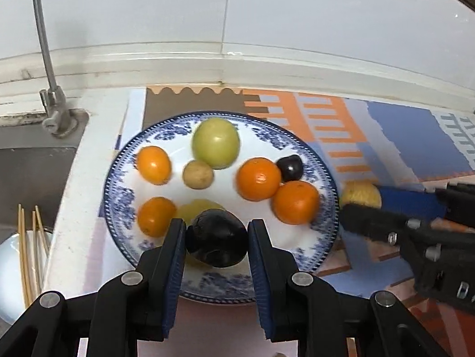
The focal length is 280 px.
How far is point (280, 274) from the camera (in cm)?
8.4
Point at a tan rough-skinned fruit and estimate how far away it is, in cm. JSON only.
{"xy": [360, 194], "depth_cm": 14.5}
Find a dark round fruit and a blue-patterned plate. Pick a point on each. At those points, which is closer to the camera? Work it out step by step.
Dark round fruit: pixel (215, 244), depth ≈ 11.4 cm
Blue-patterned plate: pixel (125, 198), depth ≈ 22.9 cm
Comparison: 11.4 < 22.9
Closer: dark round fruit
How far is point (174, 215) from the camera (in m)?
0.20
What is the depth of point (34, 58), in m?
0.33
